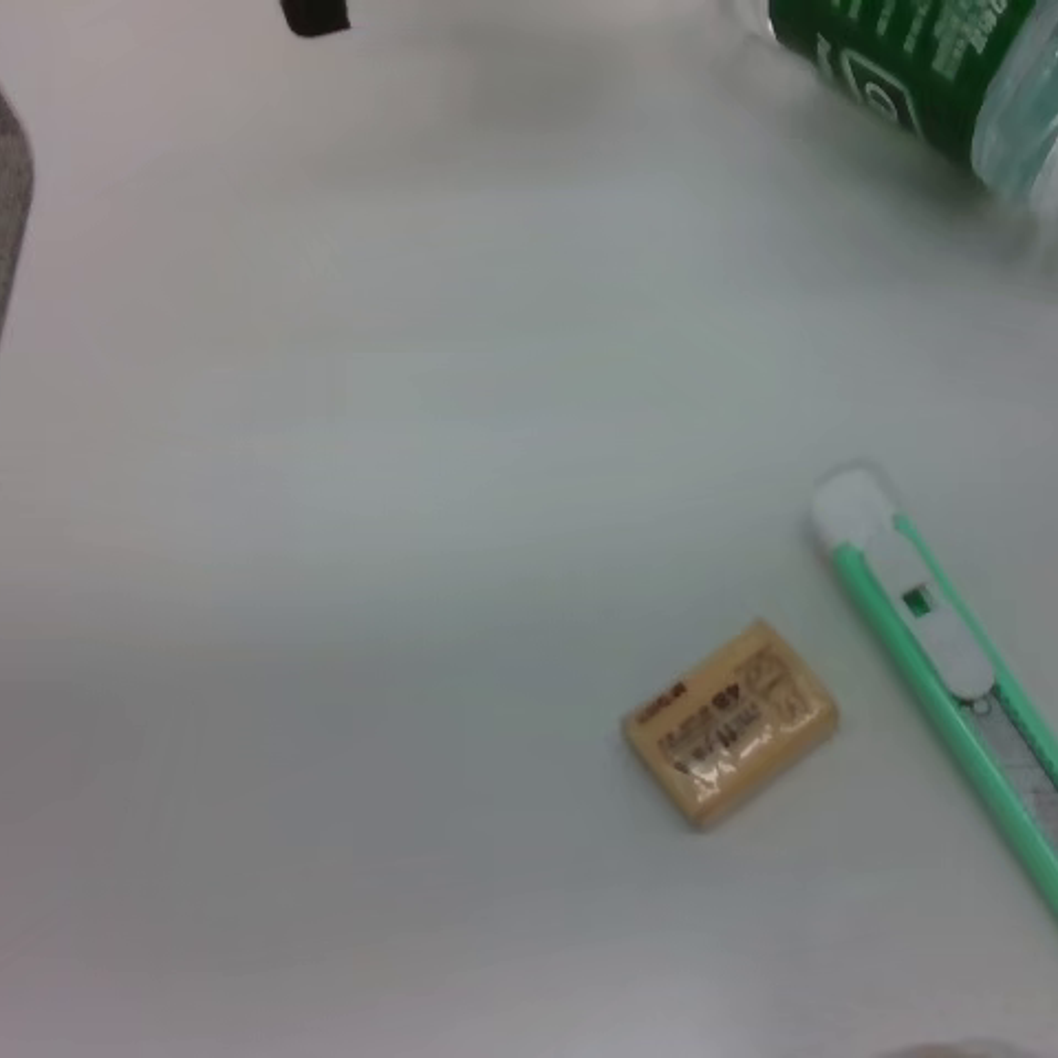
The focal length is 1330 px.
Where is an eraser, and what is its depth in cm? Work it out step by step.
Pixel: (730, 726)
Edges: (658, 778), (806, 667)
Size in the image = √((806 − 658)² + (778 − 667)²) = 185 px
Actual size ≈ 3.2 cm
Depth = focal length × actual size / size in the image = 1330 × 3.2 / 185 = 23.0 cm
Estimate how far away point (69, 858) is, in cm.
23.8
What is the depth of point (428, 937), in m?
0.226
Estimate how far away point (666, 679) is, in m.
0.243
